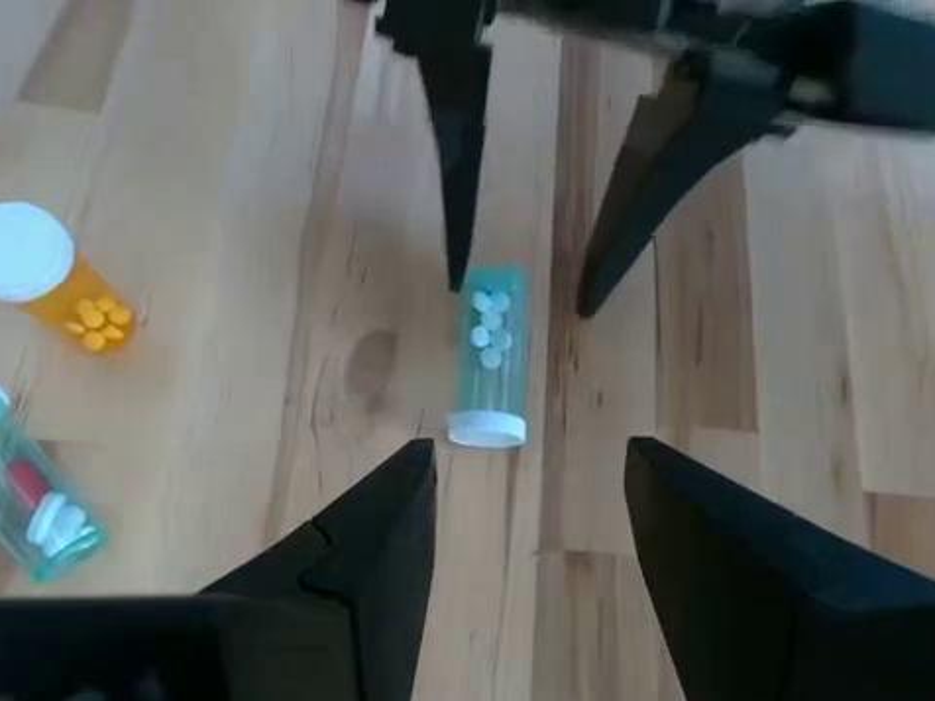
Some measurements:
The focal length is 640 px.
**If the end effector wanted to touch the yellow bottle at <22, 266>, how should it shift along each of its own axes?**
13.1 cm left, 2.0 cm up, 6.6 cm forward.

